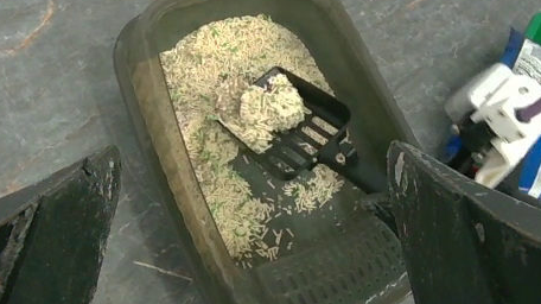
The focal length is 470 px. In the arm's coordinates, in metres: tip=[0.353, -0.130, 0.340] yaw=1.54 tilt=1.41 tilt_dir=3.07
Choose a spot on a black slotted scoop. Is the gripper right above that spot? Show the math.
Black slotted scoop: pixel (317, 140)
Where the gripper would land: (179, 299)
Offset right in the image ≈ 0.122 m
Offset up in the image ≈ 0.143 m
Image right, in the arm's axes = (cos(yaw), sin(yaw)) = (cos(1.54), sin(1.54)) = (0.031, 1.000)
Image up, in the arm's axes = (-sin(yaw), cos(yaw)) = (-1.000, 0.031)
Move = offset right · image right + offset up · image up = 0.122 · (0.031, 1.000) + 0.143 · (-1.000, 0.031) = (-0.139, 0.126) m
Target = tip + move = (0.353, -0.130) + (-0.139, 0.126) = (0.214, -0.004) m
Distance to move = √((-0.139)² + 0.126²) = 0.188 m
Lined up (within 0.02 m)? 0.188 ≥ 0.02, so no
